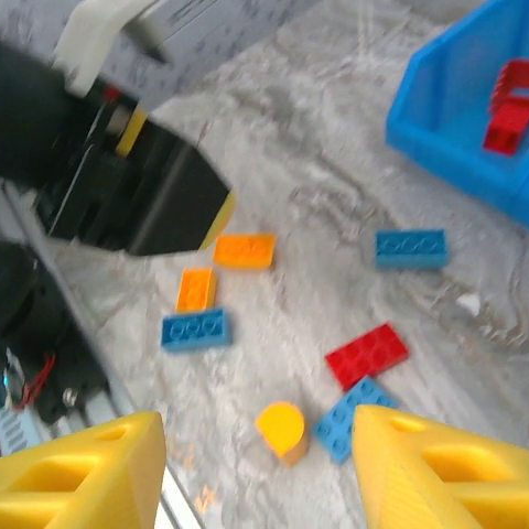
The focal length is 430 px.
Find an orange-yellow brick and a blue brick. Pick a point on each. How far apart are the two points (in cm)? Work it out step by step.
Orange-yellow brick: at (249, 252), depth ≈ 44.2 cm
Blue brick: at (193, 331), depth ≈ 41.8 cm
Offset in the image plane ≈ 9.4 cm
Depth offset = 44.2 − 41.8 = 2.4 cm
Straight-line distance = √(offset in the image plane² + depth offset²) = √(9.4² + 2.4²) = 9.7 cm
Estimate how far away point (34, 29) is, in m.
0.557
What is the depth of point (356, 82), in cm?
58.4
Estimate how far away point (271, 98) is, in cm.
60.7
